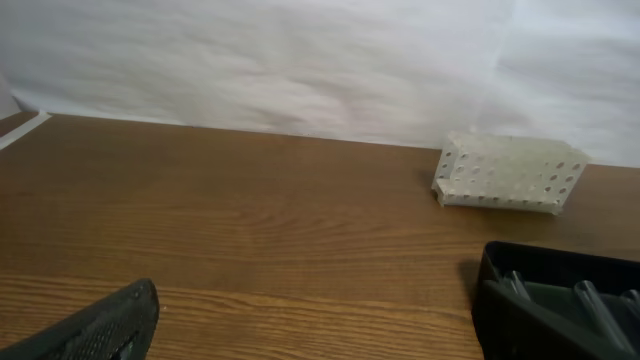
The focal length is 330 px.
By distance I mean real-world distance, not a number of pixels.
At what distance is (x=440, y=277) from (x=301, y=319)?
0.522ft

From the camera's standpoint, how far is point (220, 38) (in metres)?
0.548

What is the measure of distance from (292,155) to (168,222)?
9.63 inches

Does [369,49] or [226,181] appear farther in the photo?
[369,49]

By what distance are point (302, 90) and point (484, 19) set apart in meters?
0.321

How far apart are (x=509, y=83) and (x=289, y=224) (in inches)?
18.63

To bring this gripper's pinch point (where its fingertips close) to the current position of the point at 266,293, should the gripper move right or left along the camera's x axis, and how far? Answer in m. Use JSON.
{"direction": "left", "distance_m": 0.044}

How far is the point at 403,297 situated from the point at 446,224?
0.152 meters

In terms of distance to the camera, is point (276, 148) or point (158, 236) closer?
point (158, 236)

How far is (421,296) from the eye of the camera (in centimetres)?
32.2

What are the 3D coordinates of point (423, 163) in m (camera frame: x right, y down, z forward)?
(0.198, -0.031, 0.580)

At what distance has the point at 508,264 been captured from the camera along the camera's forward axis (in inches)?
13.52

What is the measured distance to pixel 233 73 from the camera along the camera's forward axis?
579mm

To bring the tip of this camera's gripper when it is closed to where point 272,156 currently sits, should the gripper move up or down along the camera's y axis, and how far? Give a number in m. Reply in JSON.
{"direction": "up", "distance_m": 0.077}

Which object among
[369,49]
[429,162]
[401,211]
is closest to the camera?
[401,211]

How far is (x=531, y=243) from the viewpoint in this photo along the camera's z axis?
410 millimetres

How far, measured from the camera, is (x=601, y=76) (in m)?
0.559

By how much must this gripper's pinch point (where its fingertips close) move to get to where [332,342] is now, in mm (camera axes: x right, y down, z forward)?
(16, 100, 174)

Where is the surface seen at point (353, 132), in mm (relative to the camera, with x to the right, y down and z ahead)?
(79, -94, 630)

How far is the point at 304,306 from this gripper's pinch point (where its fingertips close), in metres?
0.218

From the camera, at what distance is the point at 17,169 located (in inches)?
17.91

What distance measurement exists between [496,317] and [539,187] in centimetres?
46.5

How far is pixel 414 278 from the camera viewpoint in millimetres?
341

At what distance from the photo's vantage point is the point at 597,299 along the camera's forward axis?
327 mm

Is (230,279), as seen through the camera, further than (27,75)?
No

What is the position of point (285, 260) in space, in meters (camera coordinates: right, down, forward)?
(-0.029, 0.085, 0.348)

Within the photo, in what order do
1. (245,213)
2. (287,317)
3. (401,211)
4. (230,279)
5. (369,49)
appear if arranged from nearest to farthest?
(287,317)
(230,279)
(245,213)
(401,211)
(369,49)
